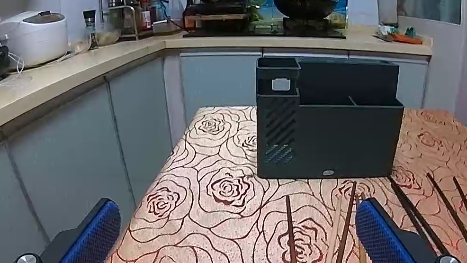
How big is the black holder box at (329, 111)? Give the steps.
True size ≈ 16.9 cm
Edge pixels: (329, 59), (329, 177)
Size in pixels = 177 − 59 = 118 px
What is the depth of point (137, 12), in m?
1.368
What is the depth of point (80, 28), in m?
1.167
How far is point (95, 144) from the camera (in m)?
0.814
